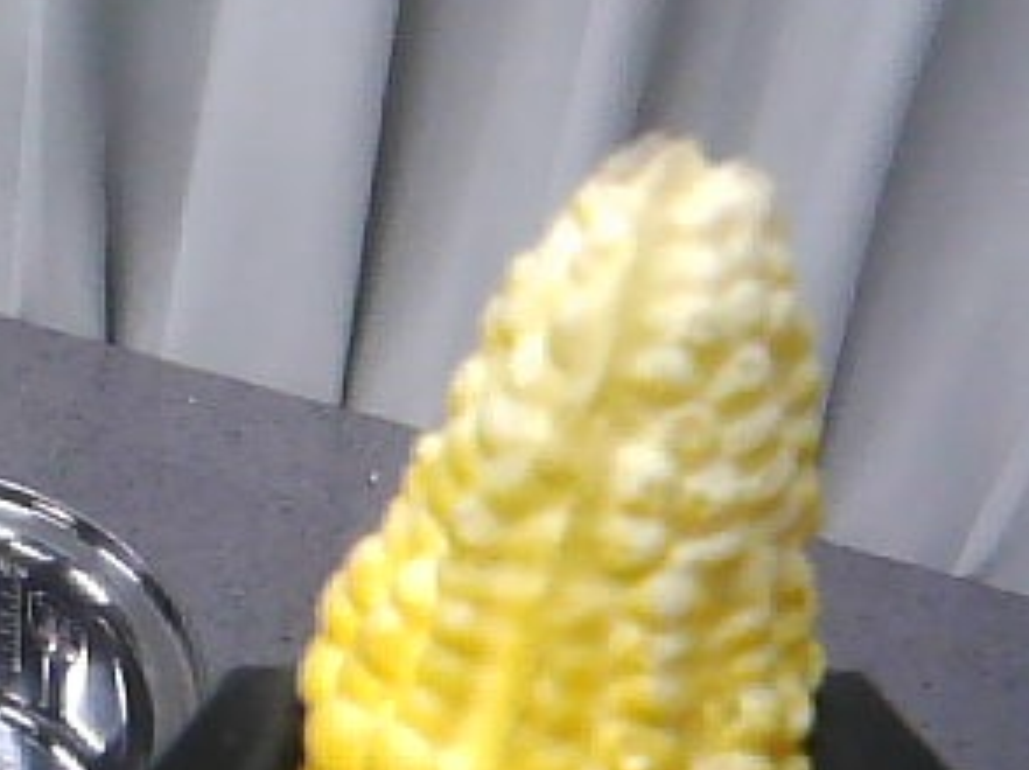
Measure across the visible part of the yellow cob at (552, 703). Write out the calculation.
Real size ≈ 3.2 cm
Endpoints: (304, 690), (810, 717)
Apparent size = √((810 - 304)² + (717 - 690)²) = 507 px
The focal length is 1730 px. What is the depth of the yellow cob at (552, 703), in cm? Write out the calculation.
Depth = focal length · real size / apparent size = 1730 · 3.2 / 507 = 10.9 cm
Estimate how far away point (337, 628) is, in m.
0.113
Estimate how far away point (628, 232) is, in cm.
10.4
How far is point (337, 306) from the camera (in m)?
0.888
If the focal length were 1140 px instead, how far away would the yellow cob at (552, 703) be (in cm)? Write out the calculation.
Depth = focal length · real size / apparent size = 1140 · 3.2 / 507 = 7.2 cm
